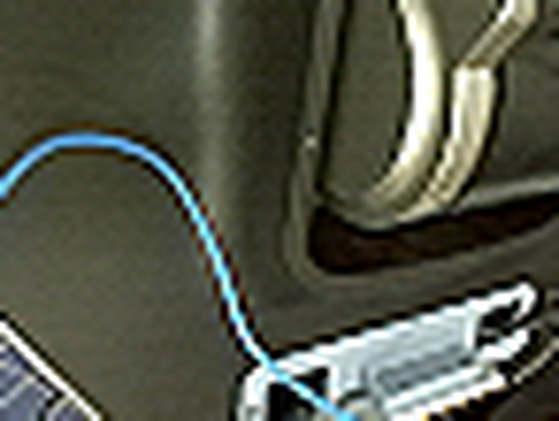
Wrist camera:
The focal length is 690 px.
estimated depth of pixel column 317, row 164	11.8 inches
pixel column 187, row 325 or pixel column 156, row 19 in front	pixel column 156, row 19
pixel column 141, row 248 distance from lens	11.8 inches
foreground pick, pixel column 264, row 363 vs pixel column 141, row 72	pixel column 141, row 72
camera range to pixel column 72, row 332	11.7 inches
